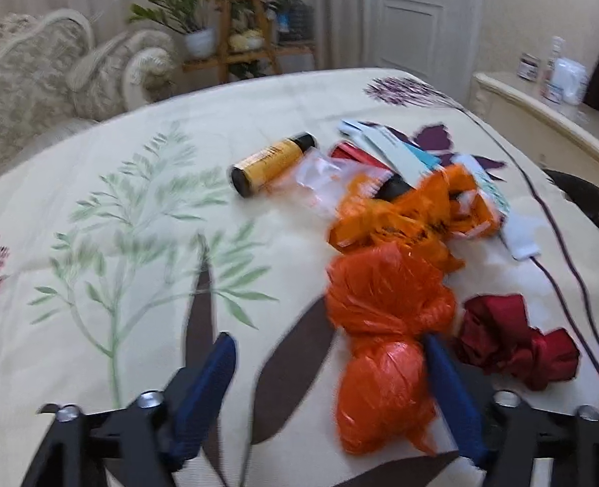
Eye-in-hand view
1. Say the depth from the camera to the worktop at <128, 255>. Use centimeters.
Maybe 18.6cm.
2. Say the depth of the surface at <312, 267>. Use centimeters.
Maybe 16.8cm.
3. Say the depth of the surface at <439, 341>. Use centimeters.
Maybe 9.8cm.
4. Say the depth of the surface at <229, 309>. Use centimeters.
Maybe 15.4cm.
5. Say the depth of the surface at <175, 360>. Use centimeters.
Maybe 13.6cm.
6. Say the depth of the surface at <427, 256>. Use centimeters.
Maybe 12.6cm.
